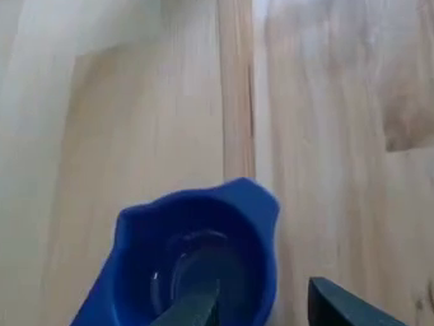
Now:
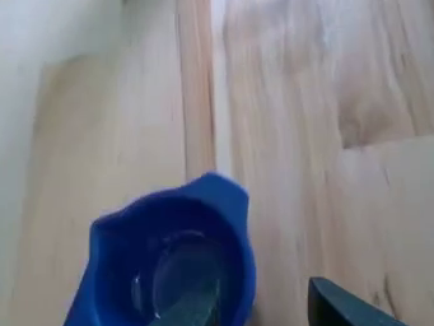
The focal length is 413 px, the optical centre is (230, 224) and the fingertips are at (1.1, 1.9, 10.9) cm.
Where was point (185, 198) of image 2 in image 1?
[210, 199]
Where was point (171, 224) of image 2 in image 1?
[195, 223]
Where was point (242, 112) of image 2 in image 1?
[283, 109]
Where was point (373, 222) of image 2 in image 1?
[417, 226]
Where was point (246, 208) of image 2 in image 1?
[275, 212]
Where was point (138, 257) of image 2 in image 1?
[160, 252]
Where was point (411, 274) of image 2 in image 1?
out of view
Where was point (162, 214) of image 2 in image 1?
[187, 213]
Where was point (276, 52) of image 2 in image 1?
[320, 50]
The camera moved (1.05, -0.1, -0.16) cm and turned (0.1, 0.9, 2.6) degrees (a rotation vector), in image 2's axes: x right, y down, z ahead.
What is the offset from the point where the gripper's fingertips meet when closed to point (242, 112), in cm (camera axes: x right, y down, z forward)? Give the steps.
In image 1: (283, 109)
Lens distortion: small
With the camera's turn undone = (283, 109) rotated by (-0.1, -0.9, -2.6) degrees = (271, 108)
Shift in x = 271 - 242 = 29 px
Pixels from centre = 271 - 230 = 41 px
Depth = (focal length * move right - pixels from centre * move ahead) / shift = (413 * 1.05 - 41 * (-0.16)) / 29 = (433.65 - (-6.56)) / 29 = 440.21 / 29 = 15.2 cm
Right of the camera = (x - centre x) * depth / focal length = (242 - 230) * 15.2 / 413 = 0.4 cm
Down from the camera = (y - centre y) * depth / focal length = (112 - 224) * 15.2 / 413 = -4.1 cm
From the fingertips = (right, down, depth) - fingertips = (0.4, -4.1, 15.2) - (1.1, 1.9, 10.9) = (-0.7, -6.0, 4.3) cm
Between the fingers? no
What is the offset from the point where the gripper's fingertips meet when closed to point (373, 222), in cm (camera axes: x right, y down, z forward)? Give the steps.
In image 1: (417, 226)
Lens distortion: small
With the camera's turn undone = (417, 226) rotated by (-0.1, -0.9, -2.6) degrees = (409, 218)
Shift in x = 409 - 373 = 36 px
Pixels from centre = 409 - 230 = 179 px
Depth = (focal length * move right - pixels from centre * move ahead) / shift = (413 * 1.05 - 179 * (-0.16)) / 36 = (433.65 - (-28.64)) / 36 = 462.29 / 36 = 12.8 cm
Right of the camera = (x - centre x) * depth / focal length = (373 - 230) * 12.8 / 413 = 4.4 cm
Down from the camera = (y - centre y) * depth / focal length = (222 - 224) * 12.8 / 413 = -0.1 cm
From the fingertips = (right, down, depth) - fingertips = (4.4, -0.1, 12.8) - (1.1, 1.9, 10.9) = (3.3, -2.0, 1.9) cm
Between the fingers? no
